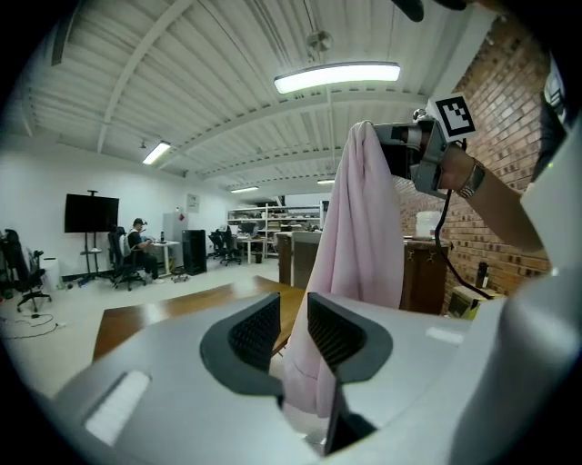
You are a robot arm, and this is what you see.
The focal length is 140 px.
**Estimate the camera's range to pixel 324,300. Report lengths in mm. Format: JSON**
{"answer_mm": 93}

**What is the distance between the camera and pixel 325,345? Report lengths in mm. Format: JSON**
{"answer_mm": 80}

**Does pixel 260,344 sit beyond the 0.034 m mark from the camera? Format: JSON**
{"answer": true}

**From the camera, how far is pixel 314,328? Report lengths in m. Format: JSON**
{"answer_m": 0.10}

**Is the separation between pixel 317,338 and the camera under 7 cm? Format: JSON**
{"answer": false}

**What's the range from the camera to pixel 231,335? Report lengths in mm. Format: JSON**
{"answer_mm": 52}

